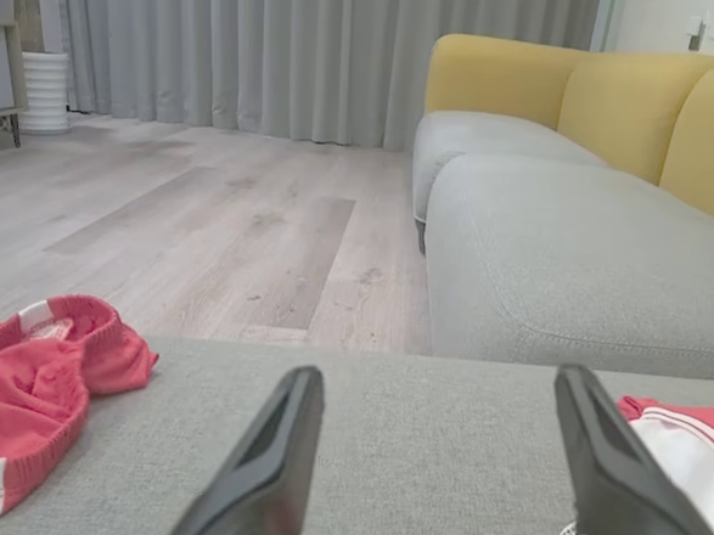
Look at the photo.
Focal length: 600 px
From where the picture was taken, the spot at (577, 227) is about 86cm away.
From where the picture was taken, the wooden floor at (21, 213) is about 191cm away.
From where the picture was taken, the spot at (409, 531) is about 26cm away.
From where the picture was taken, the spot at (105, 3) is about 363cm away.
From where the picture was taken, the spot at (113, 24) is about 366cm away.
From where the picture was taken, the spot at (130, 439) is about 32cm away.
